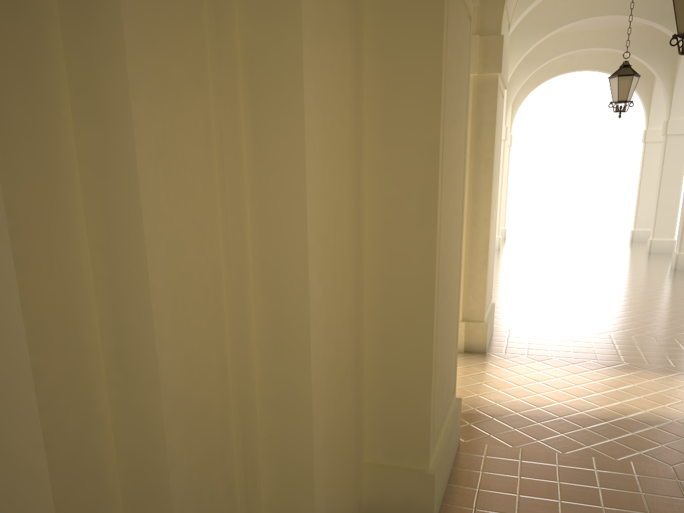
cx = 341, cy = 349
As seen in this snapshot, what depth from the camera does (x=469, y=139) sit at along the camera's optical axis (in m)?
7.42

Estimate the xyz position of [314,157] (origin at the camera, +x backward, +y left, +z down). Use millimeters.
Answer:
(-2754, 127, -906)

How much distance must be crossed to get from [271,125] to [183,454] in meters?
1.52

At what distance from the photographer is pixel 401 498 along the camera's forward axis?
13.3ft

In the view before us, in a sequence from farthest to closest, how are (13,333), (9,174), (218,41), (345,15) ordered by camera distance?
1. (345,15)
2. (218,41)
3. (13,333)
4. (9,174)

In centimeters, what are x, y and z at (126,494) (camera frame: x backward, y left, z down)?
(-250, 92, 62)

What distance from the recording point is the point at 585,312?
34.4 feet

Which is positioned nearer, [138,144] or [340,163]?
[138,144]

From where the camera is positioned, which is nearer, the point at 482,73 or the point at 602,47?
the point at 482,73

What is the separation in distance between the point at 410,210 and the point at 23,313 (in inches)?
90.3

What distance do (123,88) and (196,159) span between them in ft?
1.49

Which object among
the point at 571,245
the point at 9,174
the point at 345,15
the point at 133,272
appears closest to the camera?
the point at 9,174

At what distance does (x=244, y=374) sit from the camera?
9.49 feet

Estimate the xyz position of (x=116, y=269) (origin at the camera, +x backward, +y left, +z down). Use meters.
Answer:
(-2.21, 0.85, -0.30)

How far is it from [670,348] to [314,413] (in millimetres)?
7095

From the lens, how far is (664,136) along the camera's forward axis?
17866 millimetres

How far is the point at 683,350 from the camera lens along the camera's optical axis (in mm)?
8150

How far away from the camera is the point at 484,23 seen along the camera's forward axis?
23.4ft

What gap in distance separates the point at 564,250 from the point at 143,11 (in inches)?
775

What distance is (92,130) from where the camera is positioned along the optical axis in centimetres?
208

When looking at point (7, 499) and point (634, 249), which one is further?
point (634, 249)

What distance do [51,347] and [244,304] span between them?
968 millimetres

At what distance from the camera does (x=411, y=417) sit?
3910 mm
